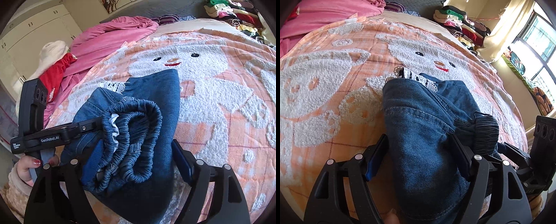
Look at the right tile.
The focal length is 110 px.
From the camera's viewpoint, the closer of point [502, 74] and point [400, 50] is point [400, 50].
Between point [369, 34] and point [506, 81], the one that lies farther from the camera is point [506, 81].
The camera sees point [393, 112] at a depth of 3 inches.
The depth at point [501, 120] is 10 inches.
The segment joining point [416, 77] and point [506, 81] has a length of 73 inches.
Point [400, 50] and point [369, 34] sit about 6 inches from each other.
The 3D distance between point [502, 74] and point [393, 112] comes to 77 inches.
As far as I can tell, point [416, 77] is 5 inches from the camera.
